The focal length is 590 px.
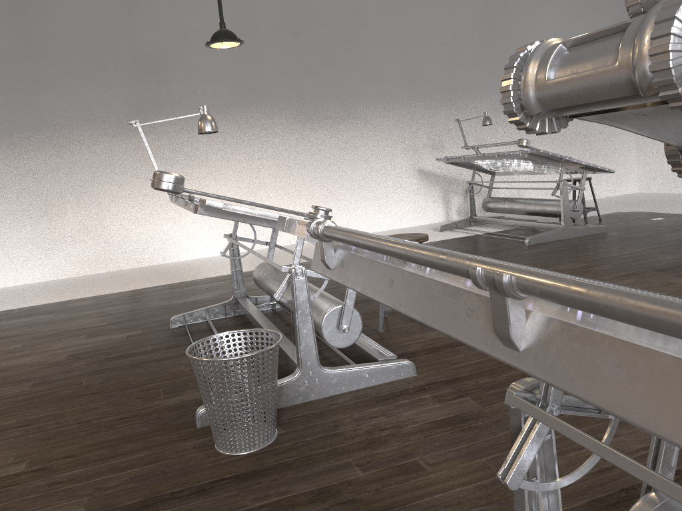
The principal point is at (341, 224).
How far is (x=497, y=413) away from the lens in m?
2.21

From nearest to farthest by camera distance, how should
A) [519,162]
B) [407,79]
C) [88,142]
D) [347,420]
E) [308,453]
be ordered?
[308,453] < [347,420] < [519,162] < [88,142] < [407,79]

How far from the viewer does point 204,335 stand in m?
3.72

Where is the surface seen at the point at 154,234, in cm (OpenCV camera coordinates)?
(-224, 12, 709)

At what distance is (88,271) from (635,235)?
5909 millimetres

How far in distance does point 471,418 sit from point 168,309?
2987mm

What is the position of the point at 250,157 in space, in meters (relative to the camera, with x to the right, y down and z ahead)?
(-1.14, -0.85, 7.41)

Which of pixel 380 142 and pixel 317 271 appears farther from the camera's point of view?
pixel 380 142

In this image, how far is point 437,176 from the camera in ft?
27.3

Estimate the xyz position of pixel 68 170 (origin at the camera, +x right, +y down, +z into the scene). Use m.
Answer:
(-3.11, -0.62, 6.73)

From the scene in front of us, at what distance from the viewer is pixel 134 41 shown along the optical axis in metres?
6.87

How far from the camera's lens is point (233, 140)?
733 centimetres

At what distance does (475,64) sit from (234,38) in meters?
4.71

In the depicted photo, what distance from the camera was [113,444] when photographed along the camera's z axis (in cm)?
229

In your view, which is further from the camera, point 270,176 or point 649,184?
point 649,184

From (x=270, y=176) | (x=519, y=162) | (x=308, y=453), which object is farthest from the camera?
(x=270, y=176)

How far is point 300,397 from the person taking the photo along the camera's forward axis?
249 cm

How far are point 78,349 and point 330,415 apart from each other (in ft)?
6.85

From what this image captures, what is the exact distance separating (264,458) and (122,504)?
470 mm

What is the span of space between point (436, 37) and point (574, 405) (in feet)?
25.4

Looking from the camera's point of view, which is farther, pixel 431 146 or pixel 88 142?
pixel 431 146

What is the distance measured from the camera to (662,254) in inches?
184

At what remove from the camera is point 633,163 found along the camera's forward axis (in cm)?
946
